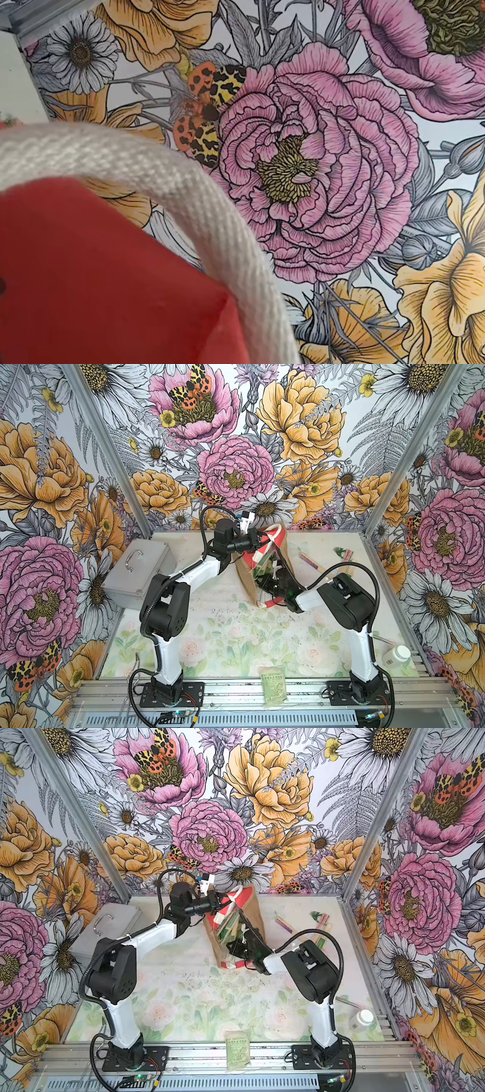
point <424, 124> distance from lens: 65 centimetres.
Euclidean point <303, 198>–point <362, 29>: 25 centimetres.
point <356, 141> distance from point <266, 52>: 19 centimetres.
